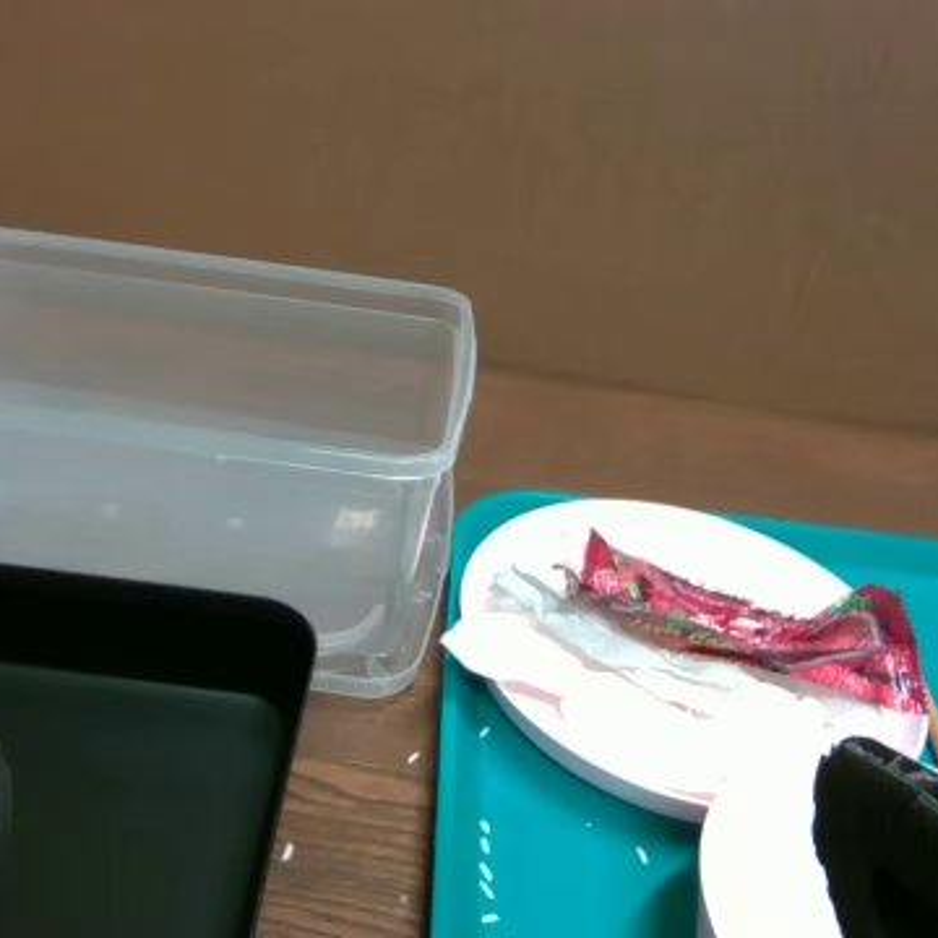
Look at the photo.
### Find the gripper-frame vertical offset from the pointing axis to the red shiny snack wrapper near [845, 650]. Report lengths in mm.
down 120 mm

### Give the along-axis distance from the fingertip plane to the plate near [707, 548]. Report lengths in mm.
284 mm

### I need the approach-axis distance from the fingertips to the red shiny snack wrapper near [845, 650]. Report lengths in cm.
17.6 cm

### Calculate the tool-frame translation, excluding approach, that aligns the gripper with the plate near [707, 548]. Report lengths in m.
right 0.142 m, then down 0.143 m

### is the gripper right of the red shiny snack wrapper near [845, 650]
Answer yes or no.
no

